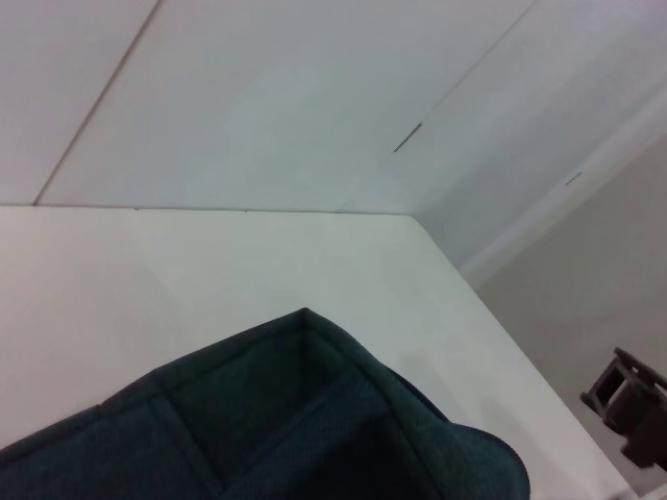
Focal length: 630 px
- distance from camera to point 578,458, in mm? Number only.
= 724
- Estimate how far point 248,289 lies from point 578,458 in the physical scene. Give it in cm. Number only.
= 45.0
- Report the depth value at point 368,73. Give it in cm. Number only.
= 52.1
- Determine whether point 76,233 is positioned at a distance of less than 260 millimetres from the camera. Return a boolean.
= false
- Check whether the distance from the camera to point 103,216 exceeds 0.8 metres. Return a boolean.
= false
